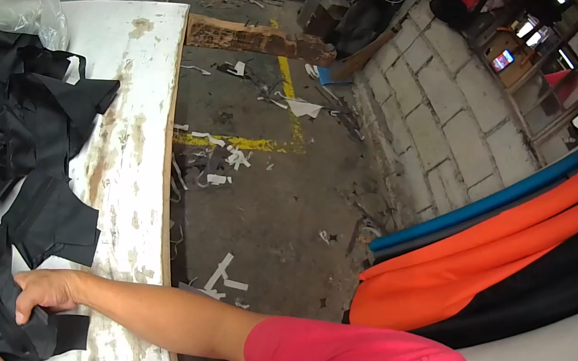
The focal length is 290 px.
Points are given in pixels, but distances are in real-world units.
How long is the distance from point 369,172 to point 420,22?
1.032 meters

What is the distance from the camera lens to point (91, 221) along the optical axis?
36.6cm

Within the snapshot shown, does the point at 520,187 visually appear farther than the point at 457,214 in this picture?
No

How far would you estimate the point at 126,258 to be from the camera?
0.376 m

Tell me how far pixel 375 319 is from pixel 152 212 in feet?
3.608

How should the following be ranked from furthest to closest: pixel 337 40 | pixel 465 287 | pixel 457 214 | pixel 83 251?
pixel 337 40 → pixel 457 214 → pixel 465 287 → pixel 83 251

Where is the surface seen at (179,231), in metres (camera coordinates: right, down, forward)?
(-0.480, 0.227, 1.188)

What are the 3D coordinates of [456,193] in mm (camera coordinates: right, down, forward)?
(902, 74, 1353)

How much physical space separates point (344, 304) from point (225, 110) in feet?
4.043

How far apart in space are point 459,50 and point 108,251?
172.6 centimetres

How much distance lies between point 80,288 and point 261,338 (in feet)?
0.787

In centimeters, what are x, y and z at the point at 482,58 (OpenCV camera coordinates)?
(104.2, -63.2, 116.6)

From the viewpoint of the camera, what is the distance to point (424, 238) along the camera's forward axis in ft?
4.445

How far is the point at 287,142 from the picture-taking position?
163.6 cm

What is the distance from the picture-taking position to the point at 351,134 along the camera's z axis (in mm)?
1879

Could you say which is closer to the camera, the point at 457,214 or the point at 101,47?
the point at 101,47

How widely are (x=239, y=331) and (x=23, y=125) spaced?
47.5 centimetres

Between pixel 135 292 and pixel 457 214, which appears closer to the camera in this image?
pixel 135 292

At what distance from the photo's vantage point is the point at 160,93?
0.522 metres

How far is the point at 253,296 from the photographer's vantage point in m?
1.186

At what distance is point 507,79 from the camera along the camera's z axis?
104.3cm

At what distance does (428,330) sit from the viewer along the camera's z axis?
3.169 feet

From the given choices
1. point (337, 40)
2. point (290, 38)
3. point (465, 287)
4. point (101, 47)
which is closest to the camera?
point (101, 47)
